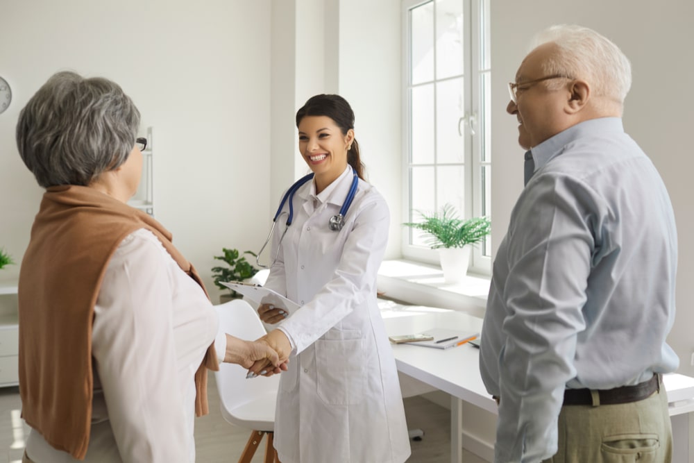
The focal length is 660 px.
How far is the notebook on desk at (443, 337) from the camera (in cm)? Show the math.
Opposite edges: (408, 344), (479, 333)
Physical size ≈ 28.7 cm
Apparent size = √((479 − 408)² + (344 − 333)²) = 72 px
Depth = focal length × physical size ÷ apparent size = 660 × 28.7 ÷ 72 = 263.1 cm
